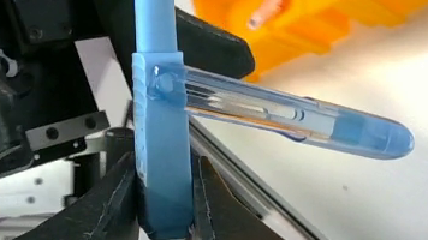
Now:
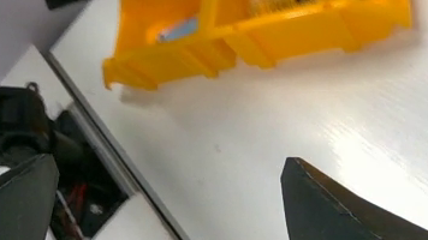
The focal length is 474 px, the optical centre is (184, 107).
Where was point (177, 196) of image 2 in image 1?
[319, 207]
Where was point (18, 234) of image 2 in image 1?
on the gripper
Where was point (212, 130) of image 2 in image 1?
hidden
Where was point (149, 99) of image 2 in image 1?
hidden
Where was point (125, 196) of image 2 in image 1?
[256, 213]
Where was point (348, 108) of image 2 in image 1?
out of view
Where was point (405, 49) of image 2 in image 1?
out of view
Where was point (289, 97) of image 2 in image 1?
out of view
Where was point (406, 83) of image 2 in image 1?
out of view
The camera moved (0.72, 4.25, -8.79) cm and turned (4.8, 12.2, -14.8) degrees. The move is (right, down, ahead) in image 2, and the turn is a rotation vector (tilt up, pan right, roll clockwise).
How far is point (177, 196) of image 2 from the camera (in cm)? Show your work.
Same point in image 1: (319, 207)
Lens distortion: small
Corrected for the turn = (319, 207) rotated by (-4.8, -12.2, 14.8) degrees = (183, 264)
Disparity in y = 264 - 196 = 68 px
Pixels from centre = 264 - 107 = 157 px
Depth = (focal length * move down - pixels from centre * move ahead) / disparity = (474 * 4.25 - 157 * (-8.79)) / 68 = (2014.5 - (-1380.03)) / 68 = 3394.53 / 68 = 49.9 cm
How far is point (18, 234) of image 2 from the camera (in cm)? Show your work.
Same point in image 1: it moves with the camera, so can't triangulate
Depth ~ 11.9 cm
